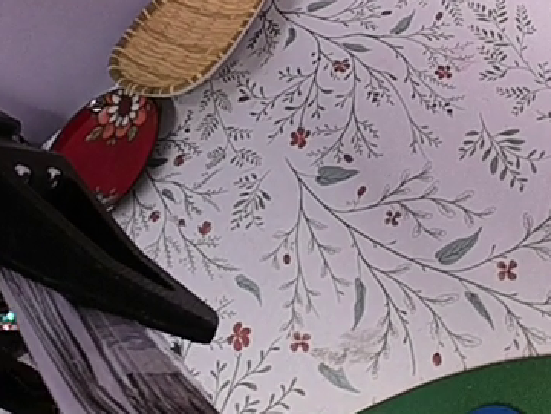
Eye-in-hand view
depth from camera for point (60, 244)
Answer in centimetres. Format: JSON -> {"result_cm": 11}
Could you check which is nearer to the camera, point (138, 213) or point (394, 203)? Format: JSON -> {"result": "point (394, 203)"}
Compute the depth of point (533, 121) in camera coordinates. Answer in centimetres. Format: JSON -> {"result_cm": 33}
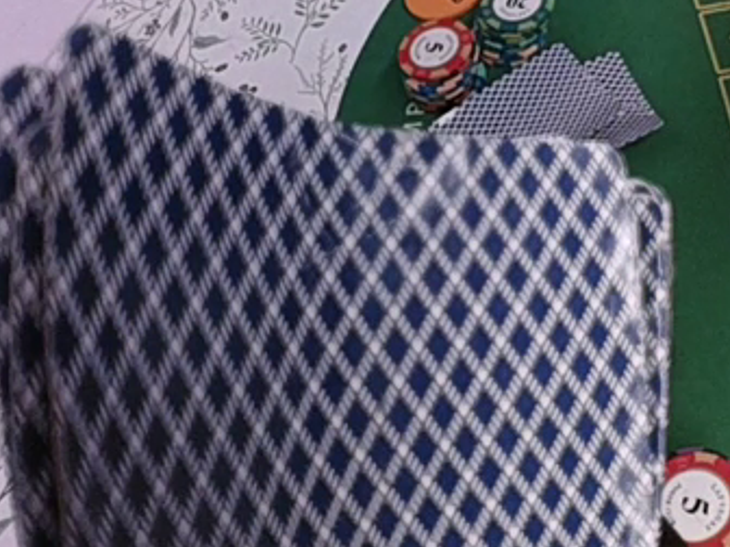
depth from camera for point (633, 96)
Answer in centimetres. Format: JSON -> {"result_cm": 34}
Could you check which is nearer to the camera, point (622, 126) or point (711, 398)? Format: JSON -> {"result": "point (711, 398)"}
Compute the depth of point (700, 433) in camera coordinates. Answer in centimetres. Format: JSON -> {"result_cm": 27}
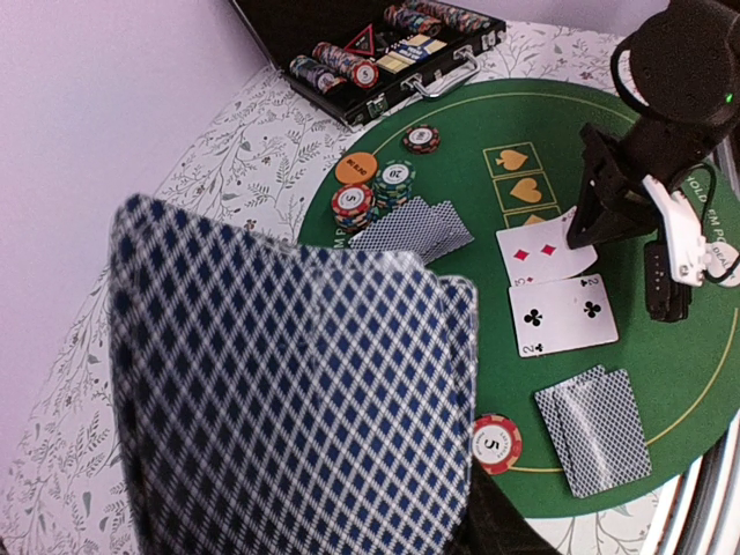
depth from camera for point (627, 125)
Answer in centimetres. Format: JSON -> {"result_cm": 36}
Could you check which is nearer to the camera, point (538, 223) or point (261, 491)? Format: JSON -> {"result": "point (261, 491)"}
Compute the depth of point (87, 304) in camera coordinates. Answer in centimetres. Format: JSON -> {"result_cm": 48}
